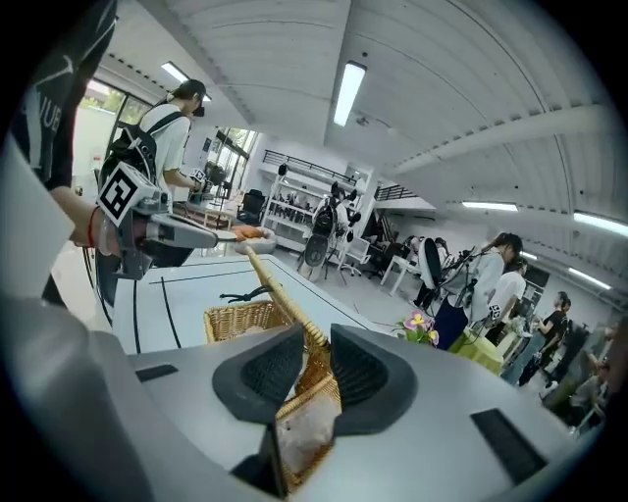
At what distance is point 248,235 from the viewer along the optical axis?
268.8 centimetres

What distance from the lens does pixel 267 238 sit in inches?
116.35

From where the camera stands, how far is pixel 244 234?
2.65m

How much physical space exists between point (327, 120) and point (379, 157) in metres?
1.75

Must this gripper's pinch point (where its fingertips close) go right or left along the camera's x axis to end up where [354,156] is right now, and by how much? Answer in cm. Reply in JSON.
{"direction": "right", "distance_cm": 98.2}

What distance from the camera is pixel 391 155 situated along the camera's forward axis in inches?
113.50

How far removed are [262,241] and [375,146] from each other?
3232 millimetres

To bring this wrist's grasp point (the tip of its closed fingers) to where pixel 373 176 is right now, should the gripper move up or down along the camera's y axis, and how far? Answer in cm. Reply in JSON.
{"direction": "up", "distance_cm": 202.1}

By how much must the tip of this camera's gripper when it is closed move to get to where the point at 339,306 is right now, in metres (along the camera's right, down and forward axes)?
(0.088, 0.143, 0.409)

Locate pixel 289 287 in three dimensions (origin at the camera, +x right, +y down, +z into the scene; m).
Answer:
(-0.099, 0.131, 0.532)

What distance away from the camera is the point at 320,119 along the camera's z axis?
92.24 inches

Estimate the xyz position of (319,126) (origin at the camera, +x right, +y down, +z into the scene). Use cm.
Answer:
(5.8, -272.2, 263.7)

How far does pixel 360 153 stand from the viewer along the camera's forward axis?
10.888 feet

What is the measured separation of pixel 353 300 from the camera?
2.40 metres

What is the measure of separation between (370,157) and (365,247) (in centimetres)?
238.6

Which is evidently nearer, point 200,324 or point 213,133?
point 200,324

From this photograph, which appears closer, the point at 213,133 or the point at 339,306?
the point at 339,306

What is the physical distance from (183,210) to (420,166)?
5.88 m

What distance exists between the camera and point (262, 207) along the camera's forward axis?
3735 millimetres

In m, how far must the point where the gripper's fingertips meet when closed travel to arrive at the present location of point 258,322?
0.19

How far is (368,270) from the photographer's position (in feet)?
13.47

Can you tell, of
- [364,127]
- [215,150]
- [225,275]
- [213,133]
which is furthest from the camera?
[215,150]

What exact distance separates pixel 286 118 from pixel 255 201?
7.033ft

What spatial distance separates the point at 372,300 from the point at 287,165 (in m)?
3.26

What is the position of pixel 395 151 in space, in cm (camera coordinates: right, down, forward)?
(172.9, -221.0, 263.5)

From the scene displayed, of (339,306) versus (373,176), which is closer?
(339,306)

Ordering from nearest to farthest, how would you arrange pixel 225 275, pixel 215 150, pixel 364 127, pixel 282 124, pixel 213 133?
pixel 225 275
pixel 364 127
pixel 282 124
pixel 213 133
pixel 215 150
